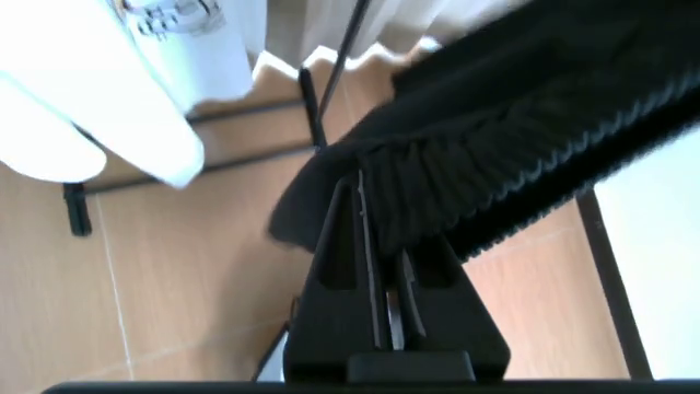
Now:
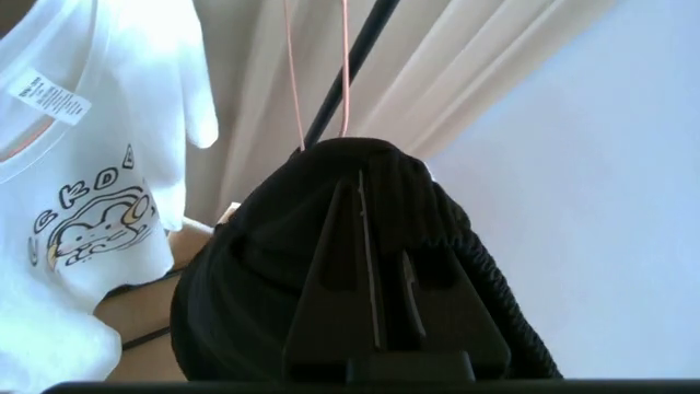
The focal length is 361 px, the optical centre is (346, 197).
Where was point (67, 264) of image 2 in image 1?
[141, 31]
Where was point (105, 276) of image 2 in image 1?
[184, 73]
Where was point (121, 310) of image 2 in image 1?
[210, 137]
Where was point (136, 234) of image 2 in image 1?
[207, 16]
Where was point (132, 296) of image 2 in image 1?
[220, 125]
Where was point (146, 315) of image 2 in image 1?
[230, 145]
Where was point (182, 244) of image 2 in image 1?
[267, 84]
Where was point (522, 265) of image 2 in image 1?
[646, 162]
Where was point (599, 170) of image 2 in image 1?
out of view
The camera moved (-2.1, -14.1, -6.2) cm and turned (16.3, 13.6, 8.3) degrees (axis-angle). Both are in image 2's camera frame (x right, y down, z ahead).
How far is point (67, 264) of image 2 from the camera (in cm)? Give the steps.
Same point in image 1: (141, 31)
Lens distortion: small
With the camera's turn undone = (141, 31) rotated by (-16.3, -13.6, -8.3) degrees = (14, 165)
Shift in y = 165 - 264 = -99 px
Pixels from centre = 165 - 197 = -32 px
Depth = (focal length * move down - pixels from centre * move ahead) / shift = (361 * (-14.1) - (-32) * (-6.2)) / (-99) = (-5090.1 - 198.4) / (-99) = -5288.5 / (-99) = 53.4 cm
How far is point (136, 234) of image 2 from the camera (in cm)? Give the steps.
Same point in image 1: (207, 16)
Lens distortion: small
With the camera's turn undone = (207, 16) rotated by (-16.3, -13.6, -8.3) degrees = (96, 144)
Shift in y = 144 - 234 = -90 px
Pixels from centre = 144 - 197 = -53 px
Depth = (focal length * move down - pixels from centre * move ahead) / shift = (361 * (-14.1) - (-53) * (-6.2)) / (-90) = (-5090.1 - 328.6) / (-90) = -5418.7 / (-90) = 60.2 cm
